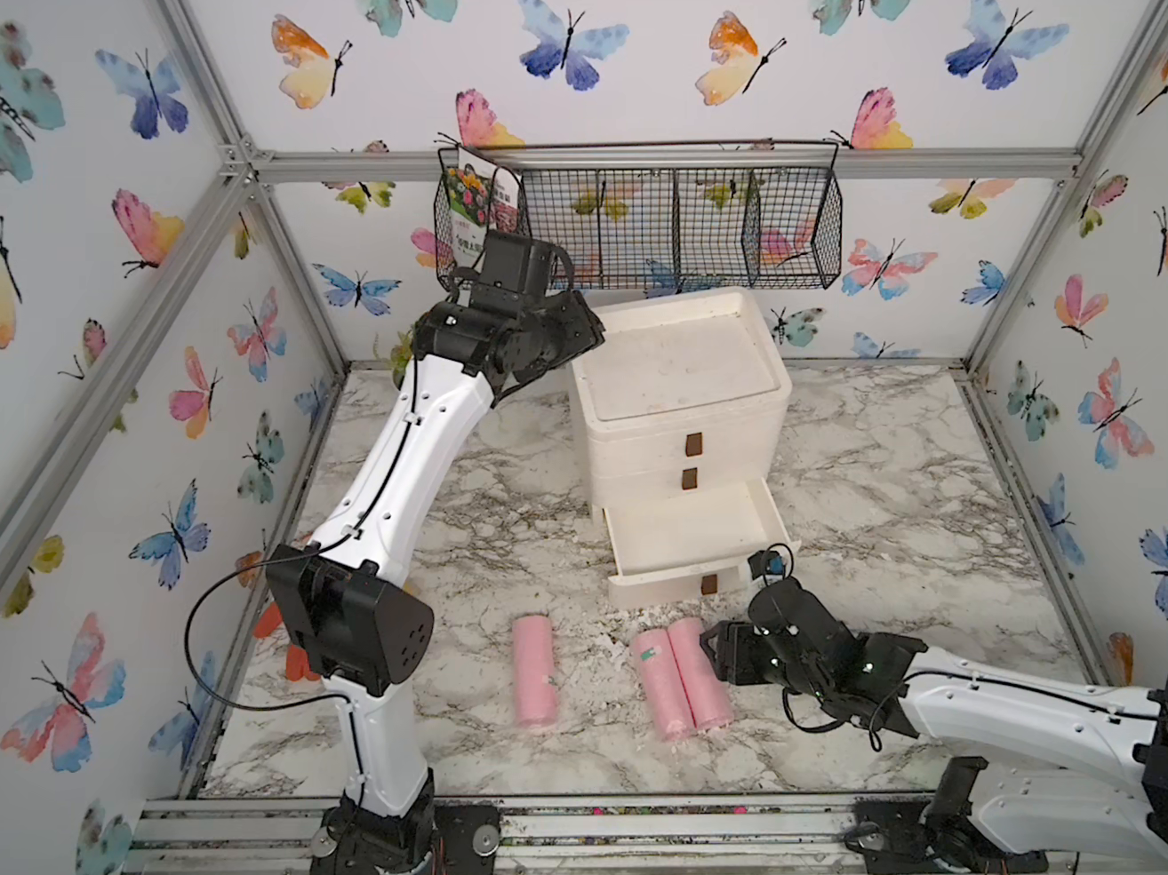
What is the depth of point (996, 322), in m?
1.169
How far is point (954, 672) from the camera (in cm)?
56.3
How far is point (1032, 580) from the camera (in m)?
0.961
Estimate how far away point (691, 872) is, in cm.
74.3
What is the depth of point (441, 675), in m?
0.877
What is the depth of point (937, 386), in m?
1.202
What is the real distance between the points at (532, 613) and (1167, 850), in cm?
68.6
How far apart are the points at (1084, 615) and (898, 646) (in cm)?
55.4
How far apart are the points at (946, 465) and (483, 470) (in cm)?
75.3
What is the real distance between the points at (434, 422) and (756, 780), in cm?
58.9
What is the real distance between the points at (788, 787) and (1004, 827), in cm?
24.7
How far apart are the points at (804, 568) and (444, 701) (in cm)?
52.8
